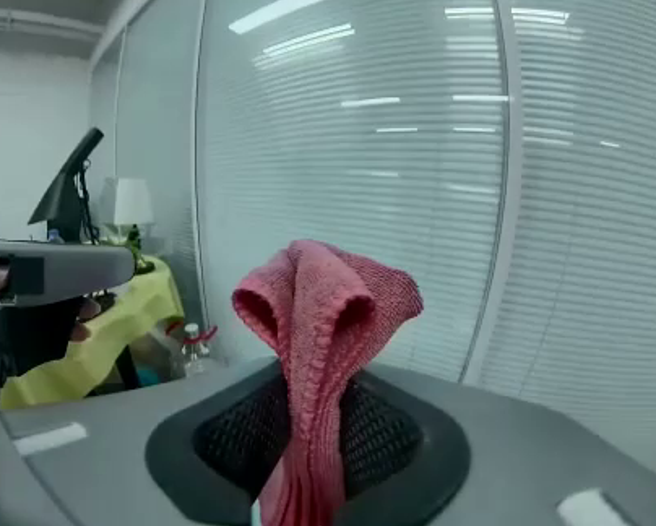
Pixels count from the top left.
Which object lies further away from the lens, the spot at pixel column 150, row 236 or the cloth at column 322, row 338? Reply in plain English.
Of the spot at pixel column 150, row 236 and the cloth at column 322, row 338, the one sitting further away is the spot at pixel column 150, row 236.

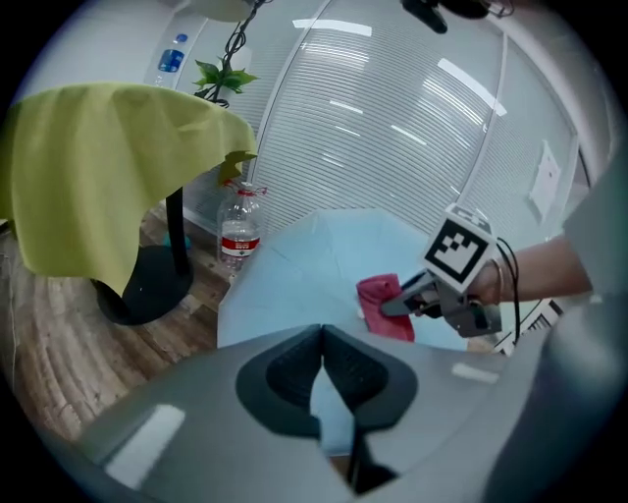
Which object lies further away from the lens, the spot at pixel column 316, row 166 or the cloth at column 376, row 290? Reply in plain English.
Of the spot at pixel column 316, row 166 and the cloth at column 376, row 290, the one sitting further away is the spot at pixel column 316, row 166.

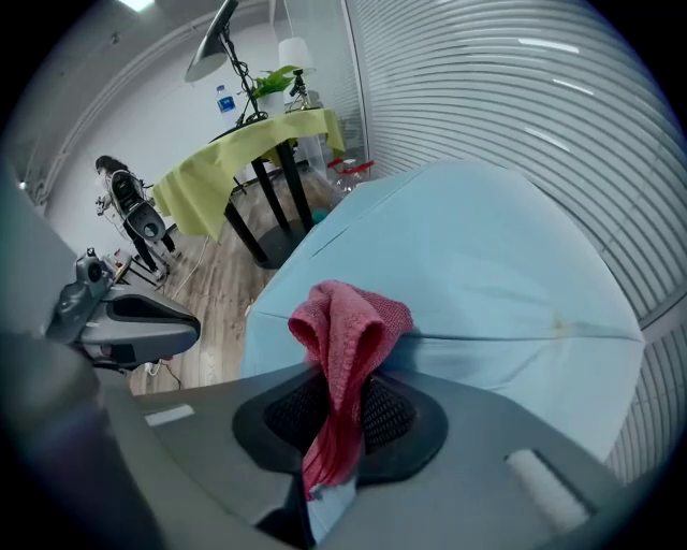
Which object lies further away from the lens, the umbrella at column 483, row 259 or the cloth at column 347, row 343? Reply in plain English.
Of the umbrella at column 483, row 259 and the cloth at column 347, row 343, the one sitting further away is the umbrella.

